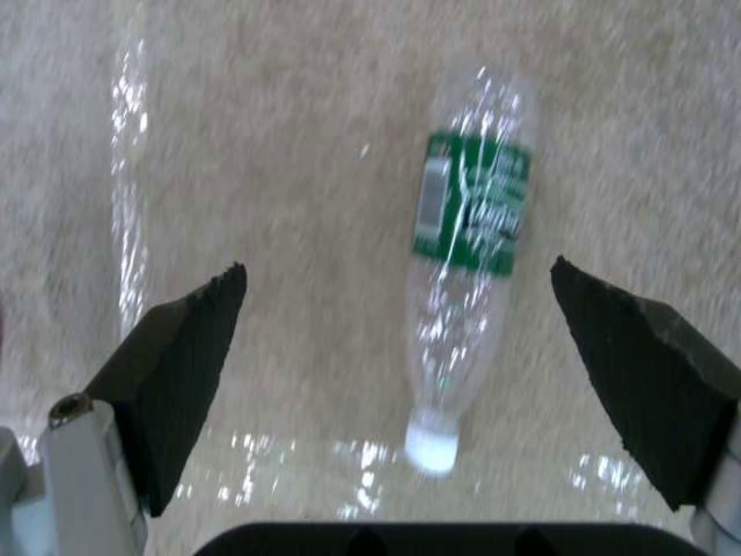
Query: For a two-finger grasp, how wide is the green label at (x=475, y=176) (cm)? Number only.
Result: 5.4
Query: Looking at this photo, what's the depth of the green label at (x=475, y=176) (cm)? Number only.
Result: 19.6
